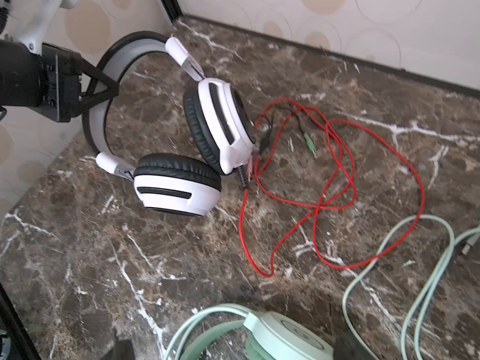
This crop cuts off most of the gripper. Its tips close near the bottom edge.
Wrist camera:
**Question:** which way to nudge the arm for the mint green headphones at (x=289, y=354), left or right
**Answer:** right

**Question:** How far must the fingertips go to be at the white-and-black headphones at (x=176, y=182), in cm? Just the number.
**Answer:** 18.0

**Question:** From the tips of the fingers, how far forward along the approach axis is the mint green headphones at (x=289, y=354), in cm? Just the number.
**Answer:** 9.5

